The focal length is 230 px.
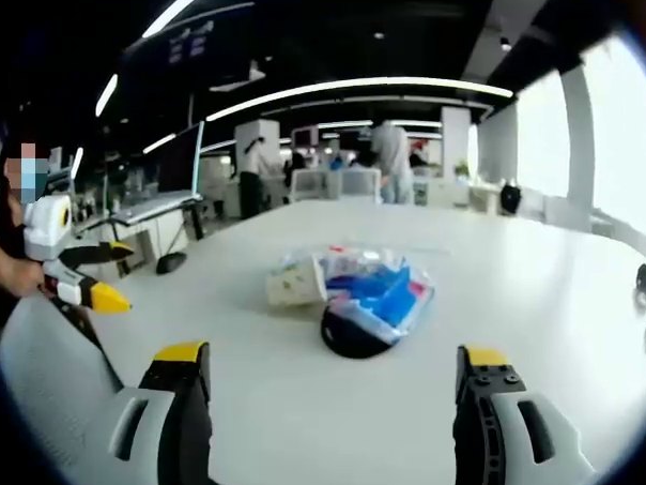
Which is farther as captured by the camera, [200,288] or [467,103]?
[467,103]

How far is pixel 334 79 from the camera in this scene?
348.7 centimetres

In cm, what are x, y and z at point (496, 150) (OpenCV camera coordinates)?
(384.8, -208.6, 363.7)

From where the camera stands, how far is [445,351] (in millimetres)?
223

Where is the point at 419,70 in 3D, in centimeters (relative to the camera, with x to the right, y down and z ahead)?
(166.4, -304.4, 284.9)

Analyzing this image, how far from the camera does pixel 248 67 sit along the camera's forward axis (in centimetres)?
53.7

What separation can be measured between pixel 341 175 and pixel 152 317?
2.26 metres

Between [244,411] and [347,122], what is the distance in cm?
604.2

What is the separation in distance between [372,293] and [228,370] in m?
0.21

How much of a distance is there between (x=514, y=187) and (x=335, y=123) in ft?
15.58

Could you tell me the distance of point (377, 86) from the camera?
3.97 meters

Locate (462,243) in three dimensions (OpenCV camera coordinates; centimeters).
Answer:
(39.2, 0.2, 55.2)

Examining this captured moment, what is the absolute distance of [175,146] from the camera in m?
0.65

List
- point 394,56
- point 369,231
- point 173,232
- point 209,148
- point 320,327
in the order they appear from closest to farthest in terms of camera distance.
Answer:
1. point 320,327
2. point 369,231
3. point 173,232
4. point 394,56
5. point 209,148

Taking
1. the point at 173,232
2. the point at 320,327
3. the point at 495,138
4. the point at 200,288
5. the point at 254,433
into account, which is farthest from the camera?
the point at 495,138

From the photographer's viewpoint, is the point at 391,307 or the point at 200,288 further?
the point at 200,288

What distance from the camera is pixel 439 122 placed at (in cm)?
478.7

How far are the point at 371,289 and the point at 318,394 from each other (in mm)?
163

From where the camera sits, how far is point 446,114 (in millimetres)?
4265

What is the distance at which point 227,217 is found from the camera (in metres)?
4.29

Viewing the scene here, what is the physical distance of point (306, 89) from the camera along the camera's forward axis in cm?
371.1

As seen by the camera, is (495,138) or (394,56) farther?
(495,138)

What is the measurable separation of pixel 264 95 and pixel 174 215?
351.0cm
